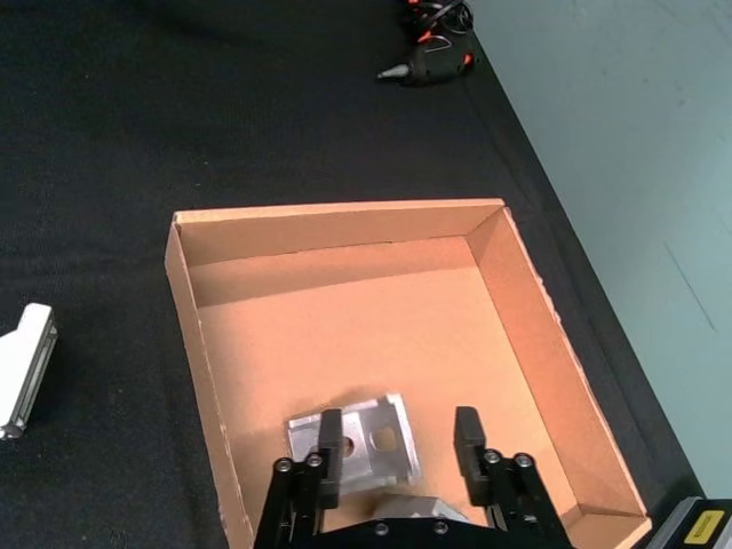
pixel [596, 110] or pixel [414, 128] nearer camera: Pixel [414, 128]
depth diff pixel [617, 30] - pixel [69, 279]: 41 centimeters
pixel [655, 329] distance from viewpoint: 60 centimeters
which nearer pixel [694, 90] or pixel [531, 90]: Pixel [694, 90]
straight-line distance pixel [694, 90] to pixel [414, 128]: 42 centimeters
